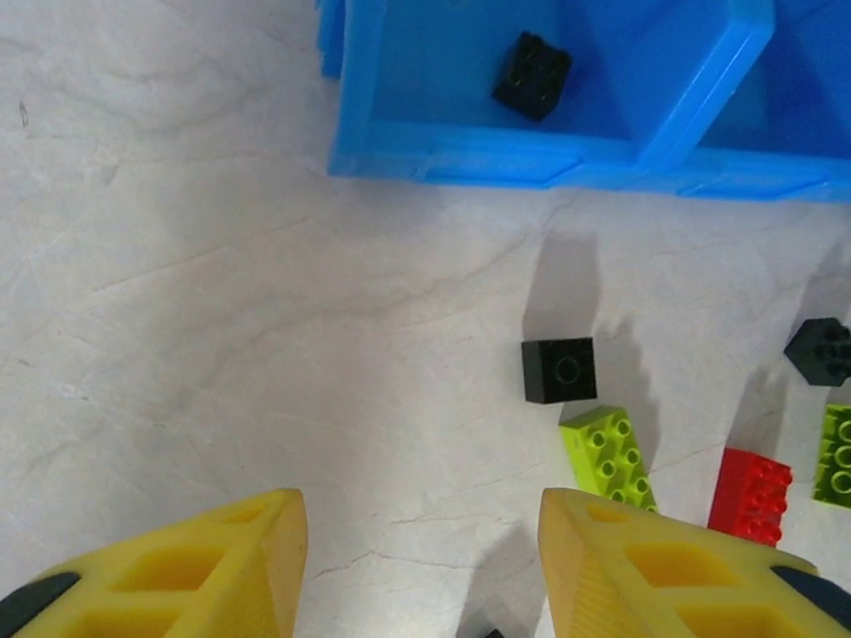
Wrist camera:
Question: When laying out callouts, which side of the black cube brick seen at [560, 375], left or right, is nearer the gripper?
Answer: left

Question: Should a rope on the lime green six-stud brick seen at [604, 452] be pulled rightwards to centre it in the frame?
Answer: no

